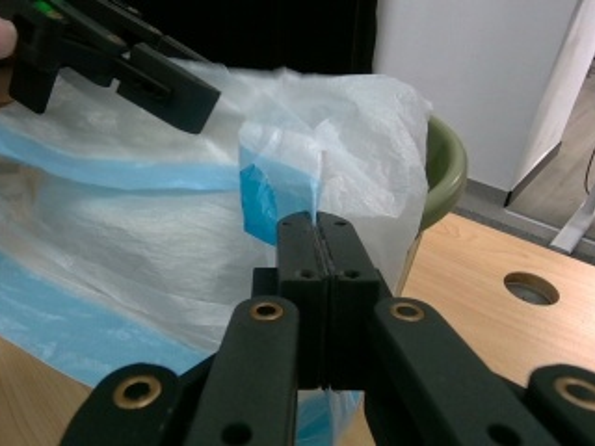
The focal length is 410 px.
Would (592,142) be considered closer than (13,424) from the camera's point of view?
No

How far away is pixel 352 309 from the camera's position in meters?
0.078

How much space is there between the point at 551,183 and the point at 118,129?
85.38 inches

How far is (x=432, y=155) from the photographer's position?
0.776 feet

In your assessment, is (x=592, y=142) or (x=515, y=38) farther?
(x=592, y=142)

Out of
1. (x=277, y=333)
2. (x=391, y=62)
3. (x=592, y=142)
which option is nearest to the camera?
(x=277, y=333)

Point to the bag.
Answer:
[69,242]

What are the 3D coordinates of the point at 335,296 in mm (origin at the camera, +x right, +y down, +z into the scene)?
(7, 14, 77)

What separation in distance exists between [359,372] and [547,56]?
5.770ft

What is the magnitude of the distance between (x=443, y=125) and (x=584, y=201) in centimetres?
179.7

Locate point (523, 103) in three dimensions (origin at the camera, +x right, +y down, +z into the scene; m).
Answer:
(0.860, -0.458, 1.582)

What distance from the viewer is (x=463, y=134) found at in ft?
5.791

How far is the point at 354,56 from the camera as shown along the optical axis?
150.0 cm

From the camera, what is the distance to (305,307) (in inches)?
3.04

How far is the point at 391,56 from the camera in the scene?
5.959 ft

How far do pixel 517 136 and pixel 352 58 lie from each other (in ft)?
2.424

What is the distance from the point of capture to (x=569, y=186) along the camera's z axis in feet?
6.296

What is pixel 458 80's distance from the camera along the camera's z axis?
168.8 cm
